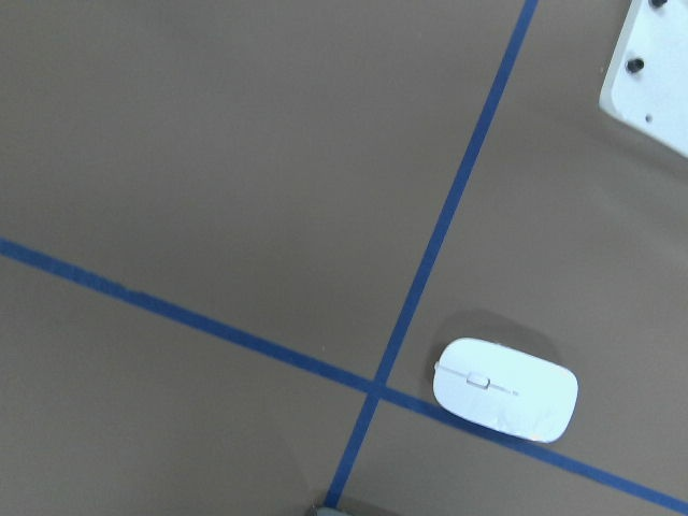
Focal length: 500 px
the depth at the spot at pixel (683,203), in inches? Just the number.
16.3
how far away is the spot at pixel (200,173) from the camera in this shot
Measure in inches. Just the number.
13.0
whether the spot at pixel (203,433) is farther from the viewer than the spot at pixel (605,420)
no
From where the camera stands, is the spot at pixel (90,378) or the spot at pixel (684,401) closer?
spot at pixel (90,378)
What is the distance between the camera and the spot at pixel (95,316), in inches? Just the number.
12.5
